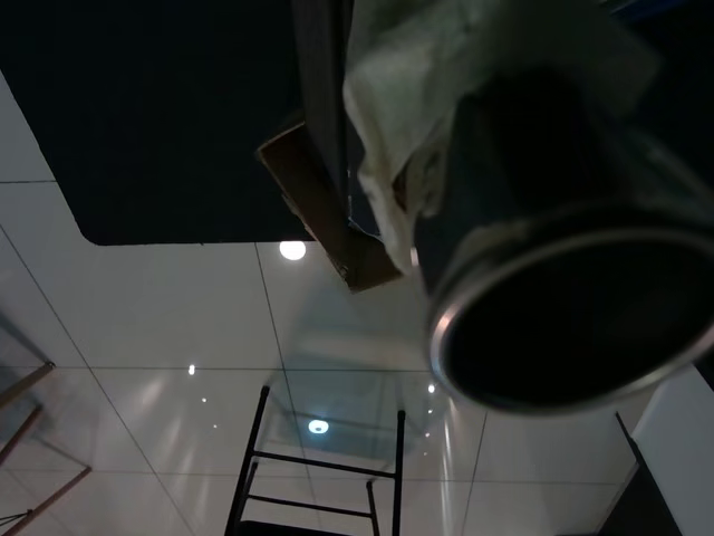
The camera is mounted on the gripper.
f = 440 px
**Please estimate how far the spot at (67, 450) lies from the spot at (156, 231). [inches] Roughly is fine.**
36 inches

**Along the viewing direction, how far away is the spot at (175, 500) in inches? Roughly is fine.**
56 inches

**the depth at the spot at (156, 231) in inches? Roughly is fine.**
33 inches

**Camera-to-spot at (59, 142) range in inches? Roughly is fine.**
28 inches

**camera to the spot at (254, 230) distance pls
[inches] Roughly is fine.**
32 inches

